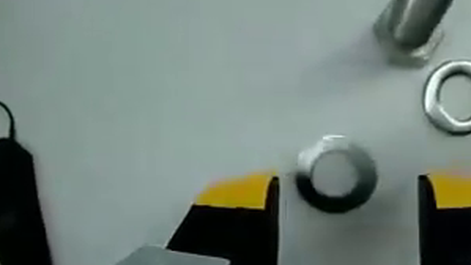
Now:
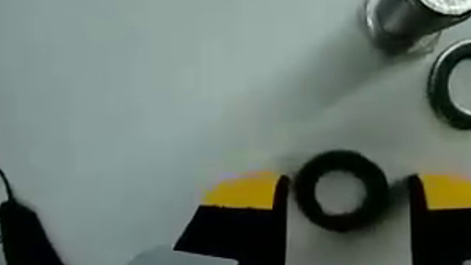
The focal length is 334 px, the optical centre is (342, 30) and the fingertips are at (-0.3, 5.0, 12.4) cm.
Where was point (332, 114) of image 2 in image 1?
[340, 107]
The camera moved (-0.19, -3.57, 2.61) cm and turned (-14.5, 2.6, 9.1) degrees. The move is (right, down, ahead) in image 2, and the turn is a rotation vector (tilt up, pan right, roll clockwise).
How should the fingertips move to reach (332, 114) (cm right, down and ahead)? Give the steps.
In image 1: (340, 107)
Lens distortion: small
Corrected for the turn = (340, 107) rotated by (14.5, -2.6, -9.1) degrees = (330, 22)
Shift in y = 22 - 114 = -92 px
Pixels from centre = 22 - 30 = -8 px
Depth = (focal length * move down - pixels from centre * move ahead) / shift = (334 * (-3.57) - (-8) * 2.61) / (-92) = (-1192.38 - (-20.88)) / (-92) = -1171.5 / (-92) = 12.7 cm
Right of the camera = (x - centre x) * depth / focal length = (332 - 342) * 12.7 / 334 = -0.4 cm
Down from the camera = (y - centre y) * depth / focal length = (114 - 30) * 12.7 / 334 = 3.2 cm
From the fingertips = (right, down, depth) - fingertips = (-0.4, 3.2, 12.7) - (-0.3, 5.0, 12.4) = (-0.1, -1.8, 0.3) cm
Is that point where the fingertips would close? no
